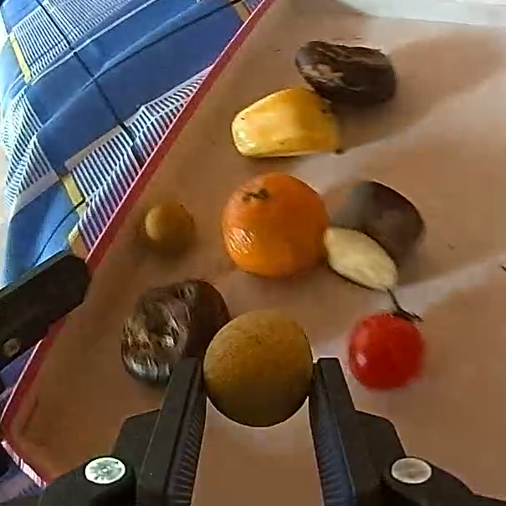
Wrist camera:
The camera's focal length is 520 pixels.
Q1. Which way must the camera pan, left or right, for the small tan round fruit at (x=166, y=227) to arrive at the middle of the frame? Format: JSON
A1. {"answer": "left"}

Q2. Counting pixel columns from the left edge, does the small tan round fruit at (x=166, y=227) come after the middle column? Format: JSON
A2. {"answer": "no"}

